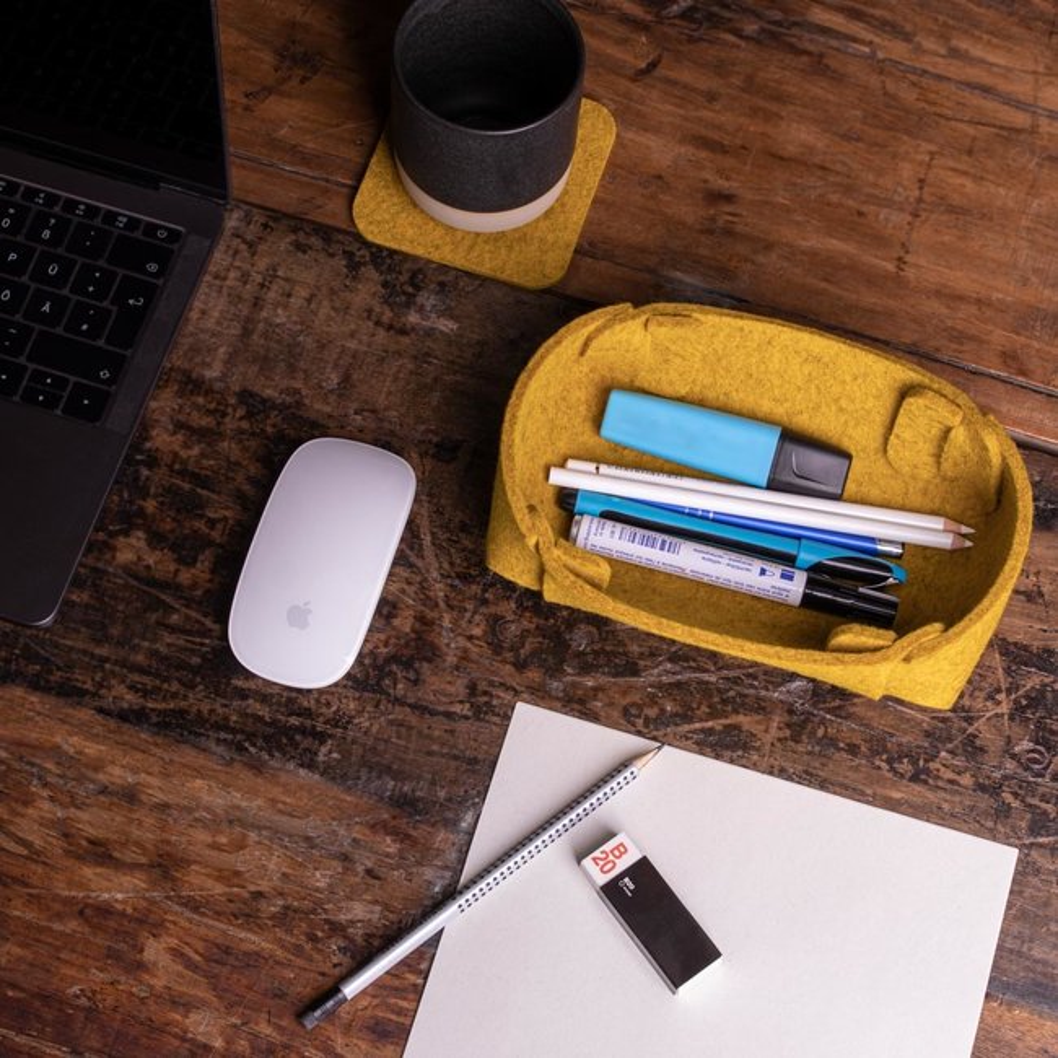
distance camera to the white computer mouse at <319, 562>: 78 cm
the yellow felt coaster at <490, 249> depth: 84 cm
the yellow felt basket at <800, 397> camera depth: 80 cm
